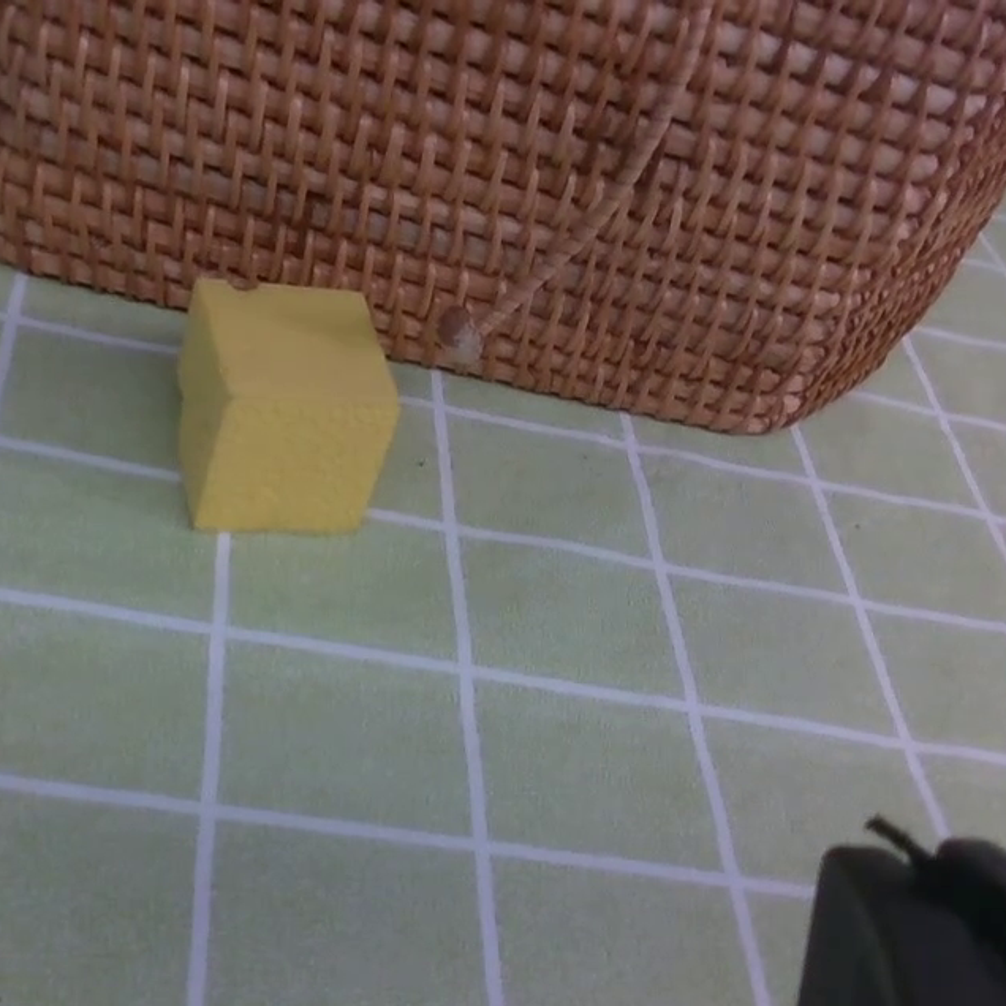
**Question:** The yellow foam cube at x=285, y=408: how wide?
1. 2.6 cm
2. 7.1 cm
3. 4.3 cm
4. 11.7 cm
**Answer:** 3. 4.3 cm

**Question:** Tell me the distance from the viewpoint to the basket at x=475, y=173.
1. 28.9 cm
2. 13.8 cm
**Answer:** 1. 28.9 cm

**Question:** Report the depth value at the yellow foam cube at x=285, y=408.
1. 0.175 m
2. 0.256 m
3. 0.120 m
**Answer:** 2. 0.256 m

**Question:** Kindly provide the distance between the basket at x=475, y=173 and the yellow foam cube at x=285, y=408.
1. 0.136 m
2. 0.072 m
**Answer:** 2. 0.072 m

